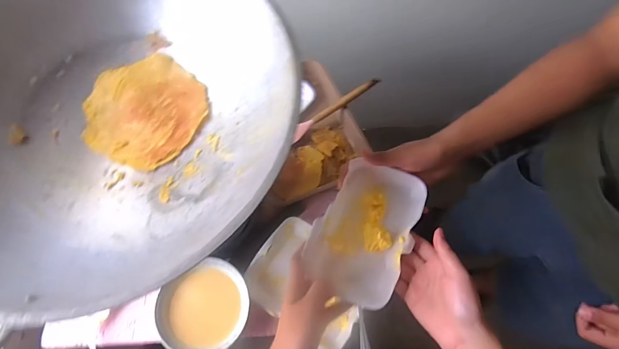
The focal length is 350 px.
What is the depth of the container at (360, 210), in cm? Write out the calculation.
Endpoints: (392, 168), (340, 297)
Actual size ~ 17.8 cm
Apparent size = sqrt((392 - 340)**2 + (297 - 168)**2) = 139 px
Distance = focal length * actual size / apparent size = 350 * 17.8 / 139 = 44.8 cm
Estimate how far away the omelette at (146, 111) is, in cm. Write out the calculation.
Endpoints: (82, 107), (210, 107)
Actual size ~ 17.6 cm
Apparent size = 210 - 82 = 128 px
Distance = focal length * actual size / apparent size = 350 * 17.6 / 128 = 48.1 cm
